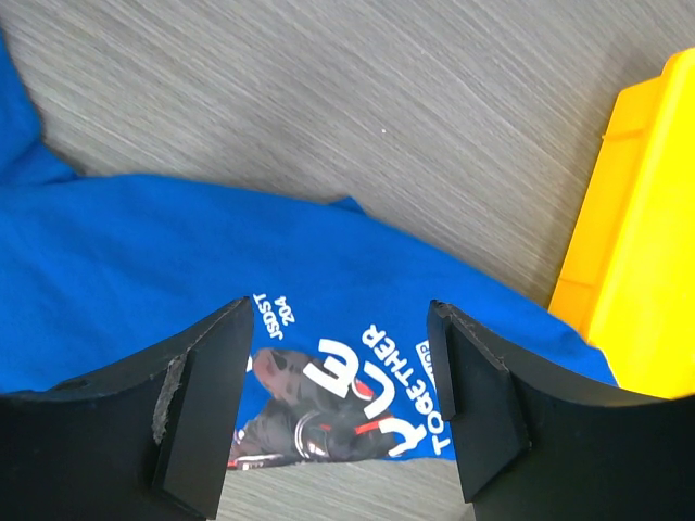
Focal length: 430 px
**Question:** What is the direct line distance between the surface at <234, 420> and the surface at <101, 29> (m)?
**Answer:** 0.251 metres

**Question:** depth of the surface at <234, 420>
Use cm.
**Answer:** 12.7 centimetres

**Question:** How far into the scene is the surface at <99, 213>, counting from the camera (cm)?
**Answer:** 23.3 centimetres

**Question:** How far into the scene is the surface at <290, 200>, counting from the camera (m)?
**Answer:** 0.274 metres

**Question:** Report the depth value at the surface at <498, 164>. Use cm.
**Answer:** 33.9 centimetres

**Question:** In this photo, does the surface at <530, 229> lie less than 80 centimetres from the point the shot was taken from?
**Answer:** Yes

